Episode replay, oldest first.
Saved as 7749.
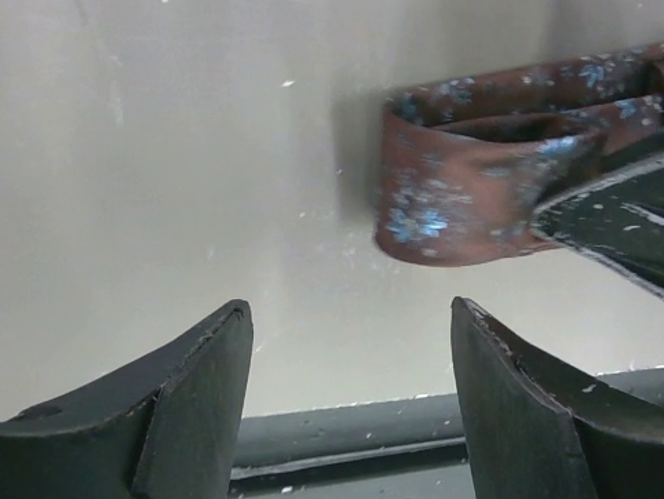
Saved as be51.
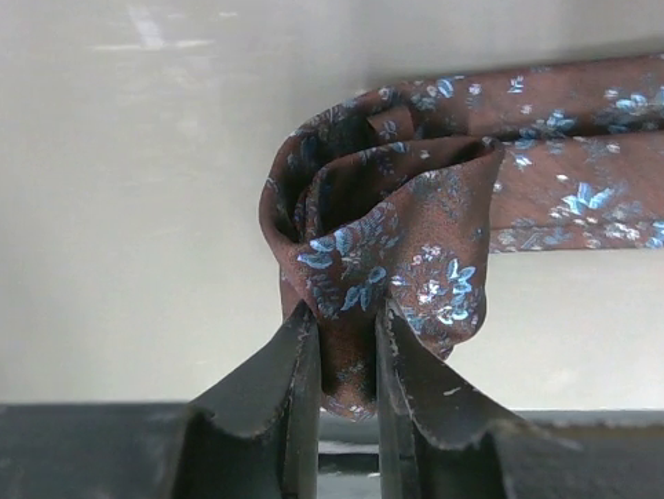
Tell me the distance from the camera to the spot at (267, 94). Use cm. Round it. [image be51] 19 cm.
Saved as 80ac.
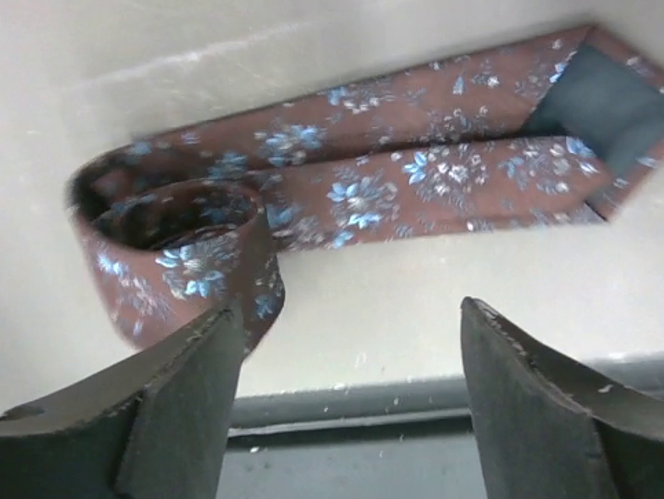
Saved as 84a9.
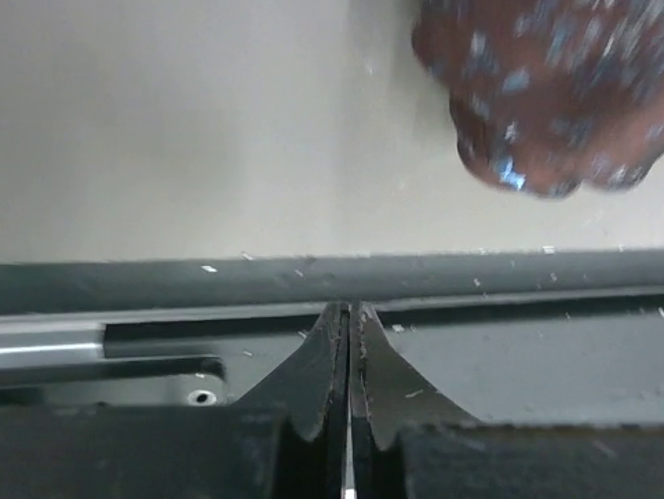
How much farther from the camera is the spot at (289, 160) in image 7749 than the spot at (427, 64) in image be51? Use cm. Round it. 4 cm.
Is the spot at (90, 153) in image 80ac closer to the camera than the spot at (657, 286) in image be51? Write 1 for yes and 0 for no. 0
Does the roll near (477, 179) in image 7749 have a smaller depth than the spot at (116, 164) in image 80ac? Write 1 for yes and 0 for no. 1
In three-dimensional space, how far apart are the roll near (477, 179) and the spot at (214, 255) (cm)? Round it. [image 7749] 11 cm.
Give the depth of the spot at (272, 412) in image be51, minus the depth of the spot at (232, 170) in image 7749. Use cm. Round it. -13 cm.
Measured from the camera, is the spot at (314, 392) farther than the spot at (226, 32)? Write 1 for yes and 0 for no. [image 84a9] 0
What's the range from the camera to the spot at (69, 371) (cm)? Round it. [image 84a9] 22 cm.
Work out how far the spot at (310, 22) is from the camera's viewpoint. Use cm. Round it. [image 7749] 20 cm.
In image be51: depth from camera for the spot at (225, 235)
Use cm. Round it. 21 cm.
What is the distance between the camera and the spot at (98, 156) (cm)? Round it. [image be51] 20 cm.
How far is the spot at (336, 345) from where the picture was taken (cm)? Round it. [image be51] 12 cm.
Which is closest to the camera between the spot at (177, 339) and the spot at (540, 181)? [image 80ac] The spot at (177, 339).
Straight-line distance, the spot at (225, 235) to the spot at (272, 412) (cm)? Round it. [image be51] 14 cm.
